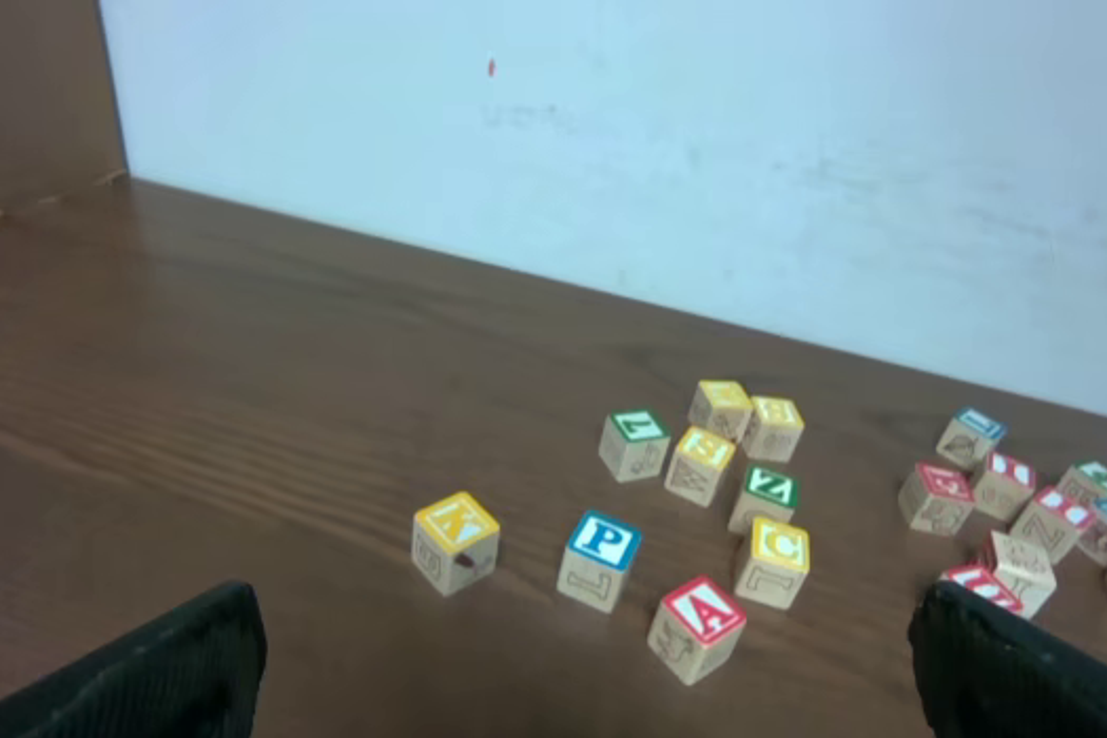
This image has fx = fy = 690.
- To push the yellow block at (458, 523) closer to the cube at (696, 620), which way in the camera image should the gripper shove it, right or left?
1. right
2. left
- 1. right
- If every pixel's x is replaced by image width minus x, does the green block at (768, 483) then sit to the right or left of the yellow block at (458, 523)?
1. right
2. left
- 2. left
